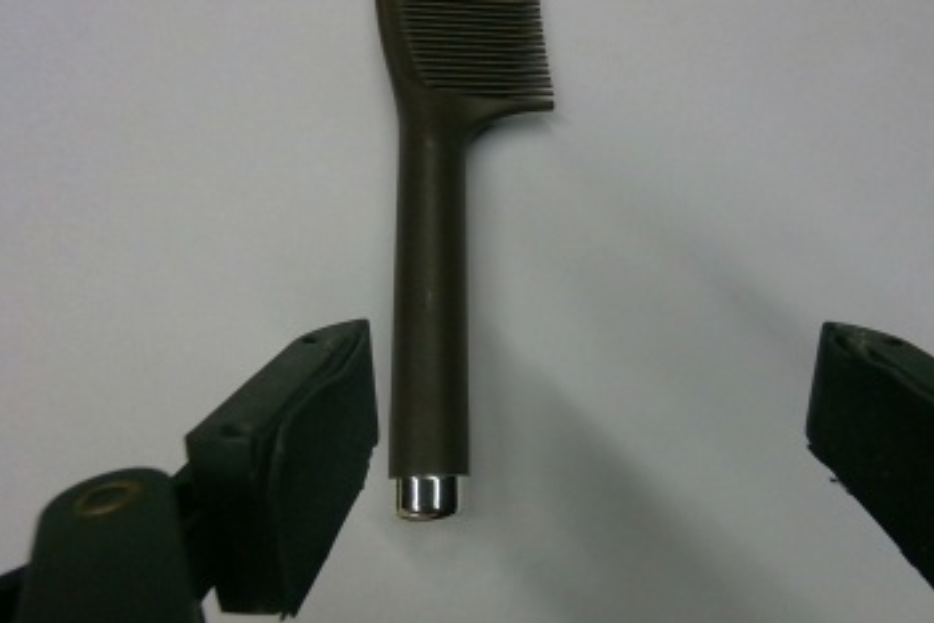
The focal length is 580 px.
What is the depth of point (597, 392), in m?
0.153
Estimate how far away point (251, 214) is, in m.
0.163
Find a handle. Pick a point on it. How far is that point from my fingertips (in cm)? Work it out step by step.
Where the fingertips would meet: pixel (590, 352), depth ≈ 11.2 cm
Handle: pixel (429, 312), depth ≈ 13.7 cm
Ahead = object depth - fingertip depth = 13.7 - 11.2 = 2.5 cm
Right of the fingertips ≈ -3.6 cm
Down from the fingertips ≈ -0.8 cm
Distance = sqrt(ahead^2 + right^2 + down^2) = sqrt(2.5^2 + (-3.6)^2 + (-0.8)^2) = 4.5 cm
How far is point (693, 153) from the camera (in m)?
0.172
